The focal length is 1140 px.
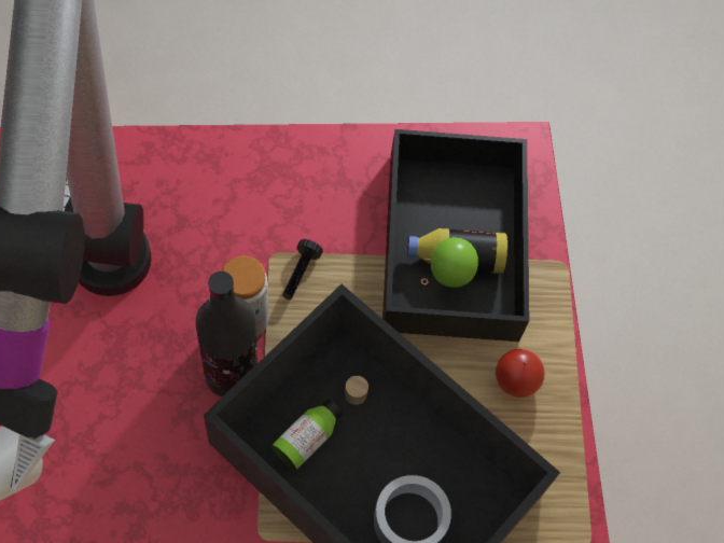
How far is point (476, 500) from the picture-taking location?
154.5cm

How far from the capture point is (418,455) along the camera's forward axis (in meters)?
1.57

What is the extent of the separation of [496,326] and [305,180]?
381 millimetres

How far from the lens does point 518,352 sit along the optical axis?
1585 millimetres

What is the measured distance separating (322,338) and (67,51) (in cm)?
62.1

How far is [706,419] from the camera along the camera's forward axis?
242.9 centimetres

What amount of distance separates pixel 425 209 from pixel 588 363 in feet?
2.89

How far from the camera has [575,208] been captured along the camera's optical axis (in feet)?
8.65

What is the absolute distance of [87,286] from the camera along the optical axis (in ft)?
5.34

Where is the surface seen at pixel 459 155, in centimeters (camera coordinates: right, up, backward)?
(15.0, 17.8, -175.8)

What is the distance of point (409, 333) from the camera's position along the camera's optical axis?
1.65m

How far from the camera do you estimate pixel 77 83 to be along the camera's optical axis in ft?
4.28

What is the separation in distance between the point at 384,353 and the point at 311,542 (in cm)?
27.3

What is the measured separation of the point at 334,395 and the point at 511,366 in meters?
0.25

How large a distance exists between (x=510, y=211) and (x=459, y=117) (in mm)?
1019

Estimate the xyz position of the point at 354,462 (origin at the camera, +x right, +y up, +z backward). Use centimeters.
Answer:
(-1.0, -26.2, -155.7)

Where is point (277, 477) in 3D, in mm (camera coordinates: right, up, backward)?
(-106, -258, -1422)

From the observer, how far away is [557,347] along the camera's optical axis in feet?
5.43
